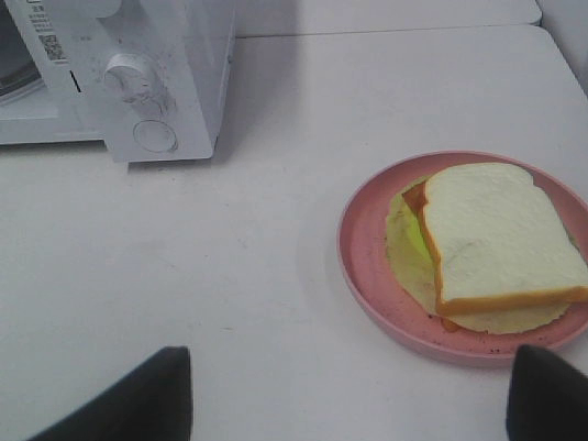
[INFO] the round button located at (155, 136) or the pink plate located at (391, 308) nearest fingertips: The pink plate.
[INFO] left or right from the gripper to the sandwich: Right.
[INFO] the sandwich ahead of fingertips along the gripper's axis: 269 mm.
